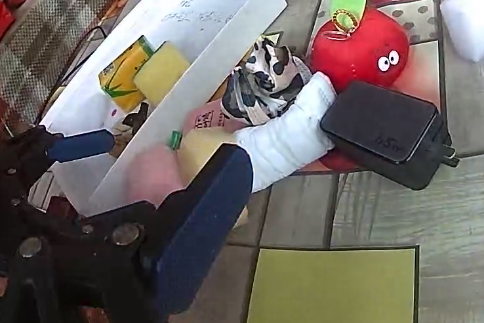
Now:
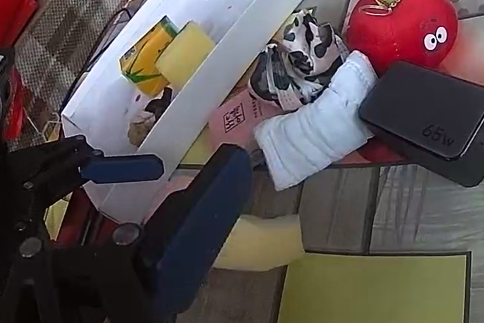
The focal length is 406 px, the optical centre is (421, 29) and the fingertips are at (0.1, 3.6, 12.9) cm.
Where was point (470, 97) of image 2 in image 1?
[418, 112]
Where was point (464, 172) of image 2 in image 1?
[413, 177]
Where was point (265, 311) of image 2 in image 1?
[238, 301]
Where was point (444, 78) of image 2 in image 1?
[396, 95]
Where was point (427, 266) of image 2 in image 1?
[381, 258]
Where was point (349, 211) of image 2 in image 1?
[311, 211]
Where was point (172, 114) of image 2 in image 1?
[149, 127]
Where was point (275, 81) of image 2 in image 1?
[243, 100]
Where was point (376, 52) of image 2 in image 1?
[335, 72]
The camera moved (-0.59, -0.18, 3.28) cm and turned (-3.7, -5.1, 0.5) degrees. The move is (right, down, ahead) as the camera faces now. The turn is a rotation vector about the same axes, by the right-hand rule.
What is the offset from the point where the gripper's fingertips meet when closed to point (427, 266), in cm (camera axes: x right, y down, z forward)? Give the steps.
Match in image 1: (381, 258)
Lens distortion: large, but it has little effect on this depth
With the camera's turn undone = (381, 258) rotated by (3.7, 5.1, -0.5) degrees = (420, 224)
Disparity in y = 224 - 266 = -42 px
Pixels from centre = 224 - 29 = 195 px
Depth = (focal length * move down - pixels from centre * move ahead) / disparity = (406 * (-0.18) - 195 * 3.28) / (-42) = (-73.08 - 639.6) / (-42) = -712.68 / (-42) = 17.0 cm
Right of the camera ≈ 0.3 cm
Down from the camera ≈ 11.3 cm
From the fingertips = (right, down, depth) - fingertips = (0.3, 11.3, 17.0) - (0.1, 3.6, 12.9) = (0.2, 7.7, 4.1) cm
If I closed now, would that point be between the fingertips? no
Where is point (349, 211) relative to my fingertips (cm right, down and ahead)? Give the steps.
Match in image 1: (311, 211)
Lens distortion: too large to triangulate
Depth by eye ≈ 20.7 cm
Right of the camera ≈ -4.0 cm
Down from the camera ≈ 10.1 cm
From the fingertips = (right, down, depth) - fingertips = (-4.0, 10.1, 20.7) - (0.1, 3.6, 12.9) = (-4.1, 6.5, 7.8) cm
If I closed now, would that point be between the fingertips? no
